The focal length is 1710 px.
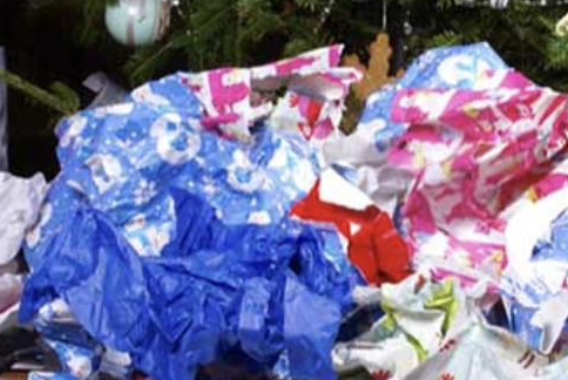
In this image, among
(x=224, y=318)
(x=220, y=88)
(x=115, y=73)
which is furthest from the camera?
(x=115, y=73)

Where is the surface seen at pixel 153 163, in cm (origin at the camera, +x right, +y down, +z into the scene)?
(-16, -3, 218)

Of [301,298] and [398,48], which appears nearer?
[301,298]

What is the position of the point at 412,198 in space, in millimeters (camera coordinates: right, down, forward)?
(160, 11, 2137)

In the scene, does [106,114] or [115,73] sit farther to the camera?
[115,73]

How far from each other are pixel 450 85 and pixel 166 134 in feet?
1.23

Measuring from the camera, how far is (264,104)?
232 cm

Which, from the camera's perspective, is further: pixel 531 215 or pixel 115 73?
pixel 115 73

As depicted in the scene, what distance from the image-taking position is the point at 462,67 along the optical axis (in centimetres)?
225

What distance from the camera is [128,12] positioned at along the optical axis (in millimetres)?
2652

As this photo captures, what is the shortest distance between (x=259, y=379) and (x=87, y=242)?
0.26 metres

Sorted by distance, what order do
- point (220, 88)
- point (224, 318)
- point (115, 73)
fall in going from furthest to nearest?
point (115, 73), point (220, 88), point (224, 318)

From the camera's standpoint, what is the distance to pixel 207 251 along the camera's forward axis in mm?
2077

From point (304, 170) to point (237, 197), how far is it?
3.9 inches

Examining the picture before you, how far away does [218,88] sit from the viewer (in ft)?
7.47

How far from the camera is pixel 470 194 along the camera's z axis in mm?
2153

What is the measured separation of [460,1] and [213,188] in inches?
20.8

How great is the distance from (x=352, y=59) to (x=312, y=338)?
682 mm

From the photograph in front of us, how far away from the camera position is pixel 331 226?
203cm

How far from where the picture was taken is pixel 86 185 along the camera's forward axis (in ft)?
7.13

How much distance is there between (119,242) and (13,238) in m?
0.33

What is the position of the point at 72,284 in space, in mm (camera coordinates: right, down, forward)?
(-244, 109, 2010)

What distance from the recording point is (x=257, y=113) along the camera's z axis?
229 cm
